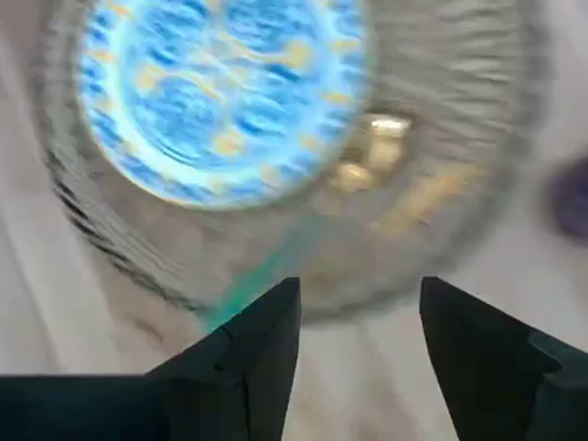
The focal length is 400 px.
Query: Taking 77 centimetres as the threshold, is point (18,316) beyond it from the camera?
1. No
2. Yes
Result: 1
Query: Point (270,408) is how far from the camera?
1. 13.8 centimetres
2. 7.0 centimetres
Result: 2
Query: Determine the distance from point (559,81) to point (270,408).
1. 63.9 centimetres
2. 29.3 centimetres
Result: 2
Query: How far does the camera sit from point (38,232)?
1. 31.3 centimetres
2. 52.9 centimetres
Result: 1
